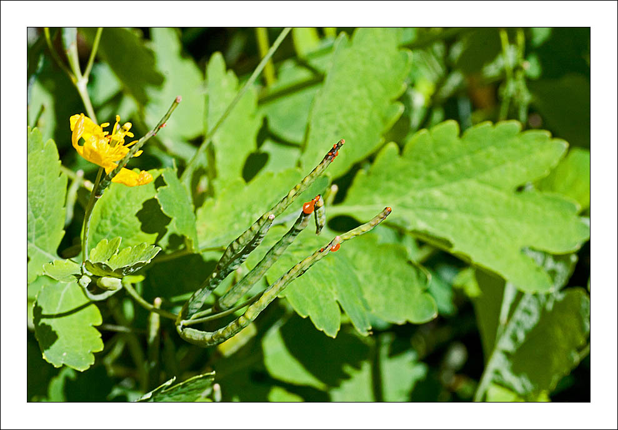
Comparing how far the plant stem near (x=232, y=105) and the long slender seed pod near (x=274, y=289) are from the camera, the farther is the plant stem.
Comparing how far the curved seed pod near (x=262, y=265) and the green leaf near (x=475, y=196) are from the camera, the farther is the green leaf.
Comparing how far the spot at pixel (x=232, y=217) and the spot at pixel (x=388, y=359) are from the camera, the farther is the spot at pixel (x=388, y=359).
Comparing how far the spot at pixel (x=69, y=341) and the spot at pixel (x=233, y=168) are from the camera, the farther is the spot at pixel (x=233, y=168).
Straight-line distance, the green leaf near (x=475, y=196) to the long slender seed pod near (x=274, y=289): 72 mm.
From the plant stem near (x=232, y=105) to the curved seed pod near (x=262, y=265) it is 53 mm.
